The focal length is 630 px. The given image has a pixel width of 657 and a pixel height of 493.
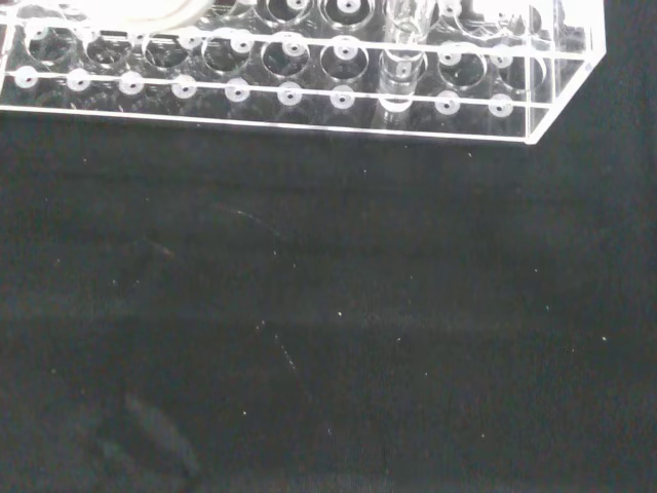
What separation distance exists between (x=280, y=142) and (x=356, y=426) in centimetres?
12.6

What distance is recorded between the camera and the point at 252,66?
0.27m

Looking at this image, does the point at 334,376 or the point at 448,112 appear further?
the point at 448,112

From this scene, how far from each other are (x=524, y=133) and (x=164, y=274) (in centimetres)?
16.8

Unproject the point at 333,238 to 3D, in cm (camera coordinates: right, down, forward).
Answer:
(0.1, -0.4, 26.8)

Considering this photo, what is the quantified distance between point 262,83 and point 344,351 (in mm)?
120

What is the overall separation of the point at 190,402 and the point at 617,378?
171 millimetres

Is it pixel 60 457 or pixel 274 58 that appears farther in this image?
pixel 274 58

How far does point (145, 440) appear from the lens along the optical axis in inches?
9.62

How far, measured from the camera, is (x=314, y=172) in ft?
0.90

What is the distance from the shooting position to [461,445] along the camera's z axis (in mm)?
247

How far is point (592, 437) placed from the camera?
24.9 centimetres

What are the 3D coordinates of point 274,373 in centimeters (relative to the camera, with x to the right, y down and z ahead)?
(-2.3, 5.1, 25.2)

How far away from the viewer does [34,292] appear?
25.9 centimetres

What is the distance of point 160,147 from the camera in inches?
10.90

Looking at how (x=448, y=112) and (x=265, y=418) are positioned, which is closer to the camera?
(x=265, y=418)

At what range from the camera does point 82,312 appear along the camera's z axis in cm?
25.7
